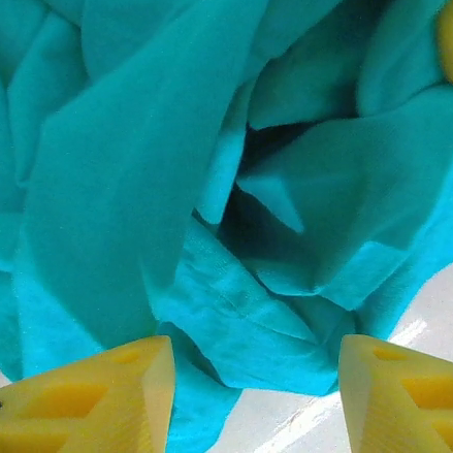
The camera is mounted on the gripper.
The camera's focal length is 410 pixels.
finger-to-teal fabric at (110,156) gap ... 5.8 cm.
